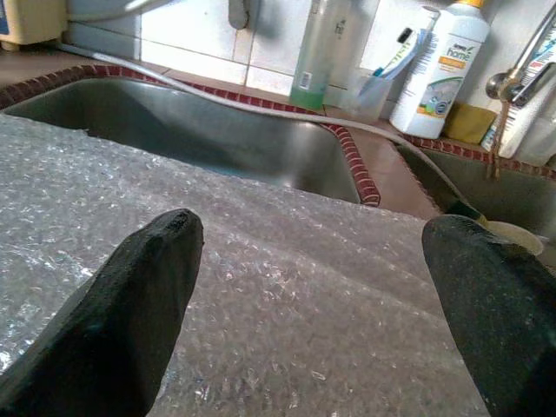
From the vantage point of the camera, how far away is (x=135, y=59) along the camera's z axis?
1.969 feet

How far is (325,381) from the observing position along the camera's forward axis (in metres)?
0.153

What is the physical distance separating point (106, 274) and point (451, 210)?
585 millimetres

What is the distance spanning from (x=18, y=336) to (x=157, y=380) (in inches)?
4.09

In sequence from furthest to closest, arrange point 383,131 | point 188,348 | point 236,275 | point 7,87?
point 383,131
point 7,87
point 236,275
point 188,348

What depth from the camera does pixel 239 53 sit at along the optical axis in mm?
595

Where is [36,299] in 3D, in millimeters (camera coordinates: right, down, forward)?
(-105, 43, 150)

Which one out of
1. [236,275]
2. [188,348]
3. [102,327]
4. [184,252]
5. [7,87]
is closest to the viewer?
[102,327]

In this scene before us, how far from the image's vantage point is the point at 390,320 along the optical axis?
182 millimetres

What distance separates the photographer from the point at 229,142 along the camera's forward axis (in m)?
0.578

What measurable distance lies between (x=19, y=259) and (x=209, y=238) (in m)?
0.089

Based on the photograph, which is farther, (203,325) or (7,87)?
(7,87)

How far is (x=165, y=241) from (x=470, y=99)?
68.3cm

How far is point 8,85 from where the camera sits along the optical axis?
1.262 feet

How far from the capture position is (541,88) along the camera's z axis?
54.9 cm

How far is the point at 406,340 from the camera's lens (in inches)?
6.91

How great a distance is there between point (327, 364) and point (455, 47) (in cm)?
52.3

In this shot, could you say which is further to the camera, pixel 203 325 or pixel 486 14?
pixel 486 14

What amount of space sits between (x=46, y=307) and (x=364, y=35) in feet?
1.920

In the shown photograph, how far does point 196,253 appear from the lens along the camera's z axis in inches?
3.90

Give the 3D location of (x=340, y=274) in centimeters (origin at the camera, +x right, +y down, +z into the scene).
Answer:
(3.5, 4.2, 19.9)

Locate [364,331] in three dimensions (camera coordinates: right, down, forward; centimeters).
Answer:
(4.3, 6.5, 17.3)

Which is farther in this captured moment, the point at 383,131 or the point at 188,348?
the point at 383,131
